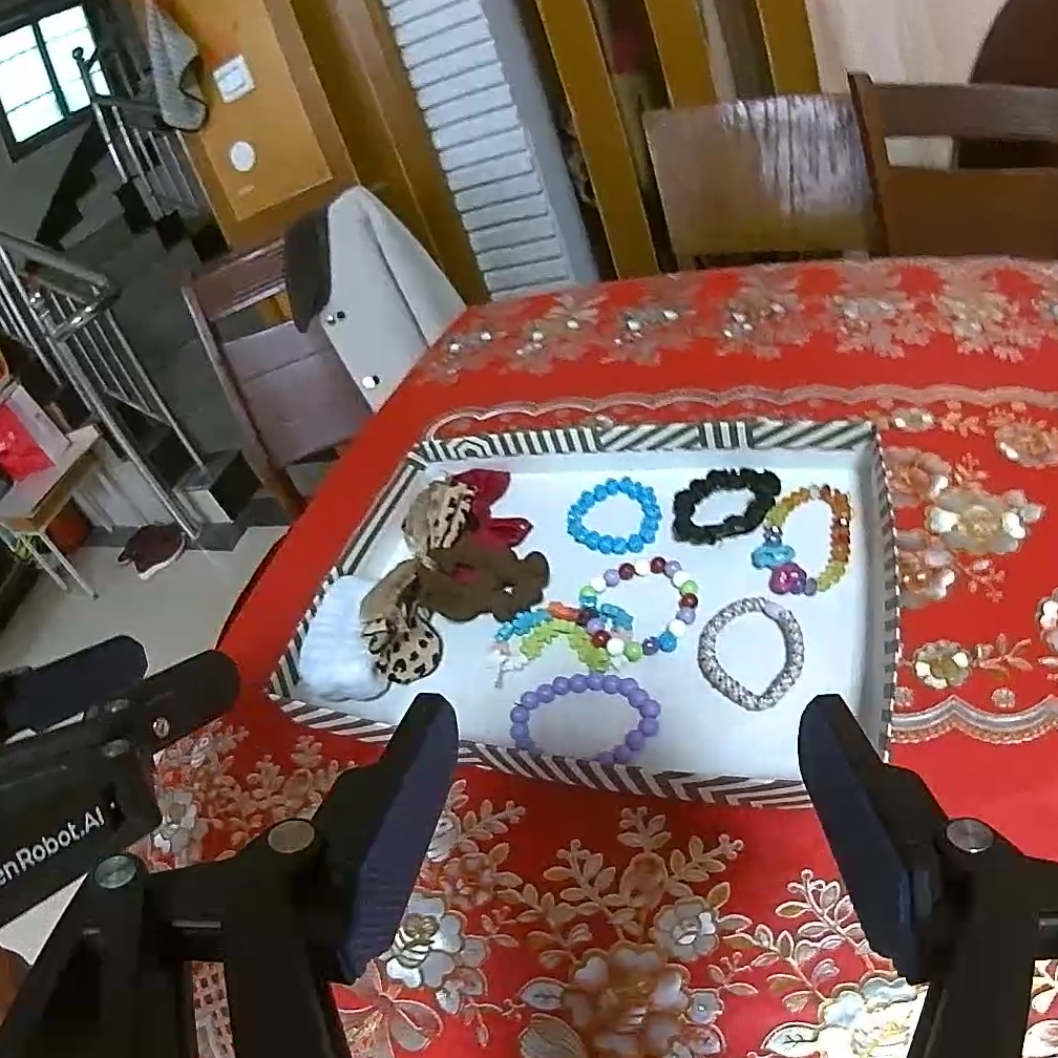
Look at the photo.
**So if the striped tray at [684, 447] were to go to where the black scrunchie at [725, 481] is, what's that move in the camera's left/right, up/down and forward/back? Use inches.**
right: 0.9, down: 0.9 and back: 0.7

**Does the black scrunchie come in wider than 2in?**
Yes.

